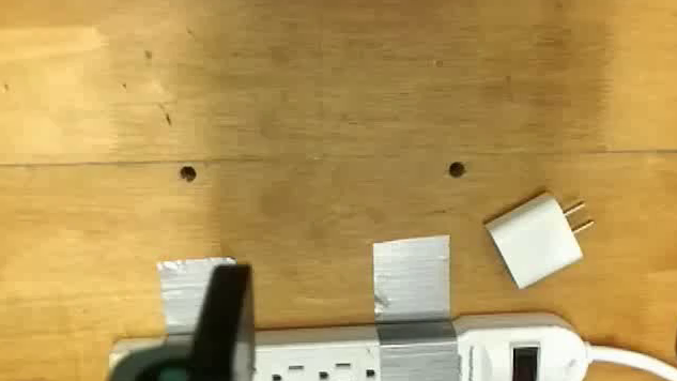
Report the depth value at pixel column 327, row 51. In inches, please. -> It's roughly 18.0 in from the lens.
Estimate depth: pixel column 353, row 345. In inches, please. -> Roughly 18.4 in.
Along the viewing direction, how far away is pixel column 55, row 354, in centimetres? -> Its depth is about 49.9 cm.
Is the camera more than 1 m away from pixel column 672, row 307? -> No.
